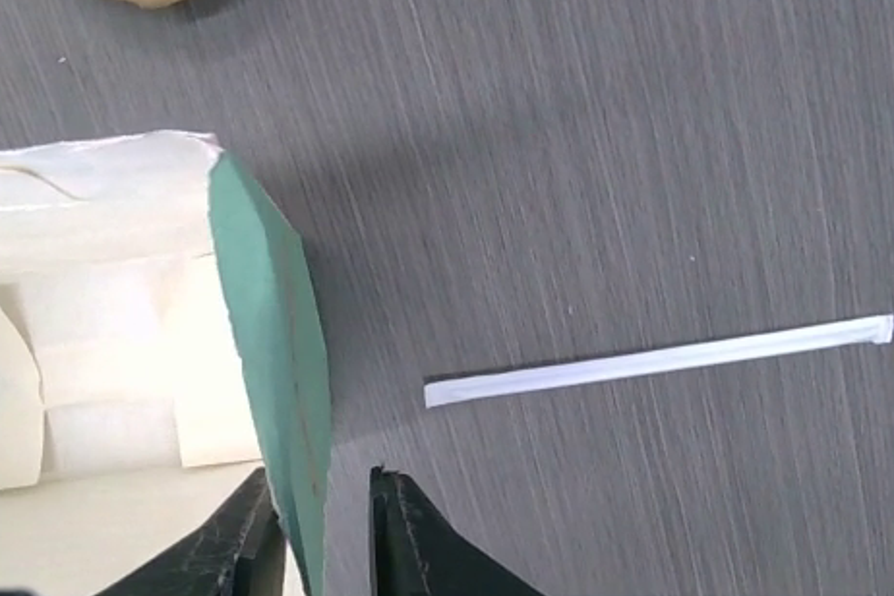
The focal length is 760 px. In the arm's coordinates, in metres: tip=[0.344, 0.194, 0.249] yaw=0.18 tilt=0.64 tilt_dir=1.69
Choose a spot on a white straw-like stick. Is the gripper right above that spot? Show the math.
White straw-like stick: pixel (873, 329)
Spot straight below the gripper: (317, 322)
Error right in the picture: about 0.282 m
Error up in the picture: about -0.003 m
Picture right, in the arm's axes = (cos(yaw), sin(yaw)) = (cos(0.18), sin(0.18)) = (0.984, 0.179)
Picture up, in the arm's axes = (-sin(yaw), cos(yaw)) = (-0.179, 0.984)
Move = error right * picture right + error up * picture up = 0.282 * (0.984, 0.179) + (-0.003) * (-0.179, 0.984) = (0.278, 0.048) m
New position = tip + move = (0.344, 0.194) + (0.278, 0.048) = (0.622, 0.242) m
Distance to move = sqrt(0.278^2 + 0.048^2) = 0.282 m
Lined up (within 0.02 m)? 0.282 >= 0.02, so no
